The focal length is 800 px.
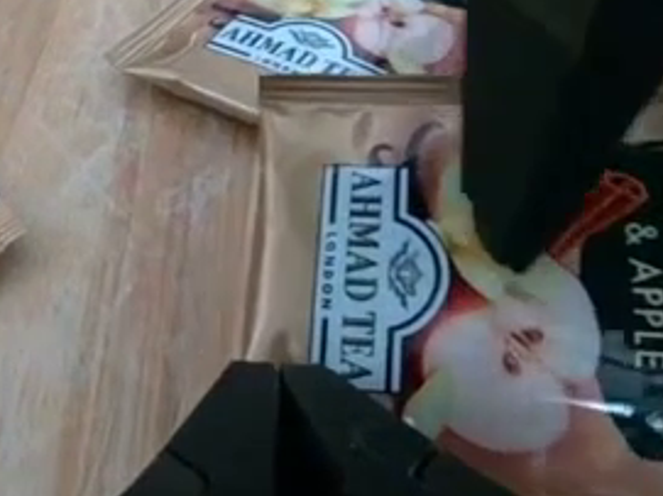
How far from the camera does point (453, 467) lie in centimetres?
7.4

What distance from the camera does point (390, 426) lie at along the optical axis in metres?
0.083

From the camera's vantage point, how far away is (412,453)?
7.7cm

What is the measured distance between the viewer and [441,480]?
0.071m

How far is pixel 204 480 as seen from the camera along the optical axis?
6.7cm

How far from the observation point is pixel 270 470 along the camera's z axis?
0.236 feet
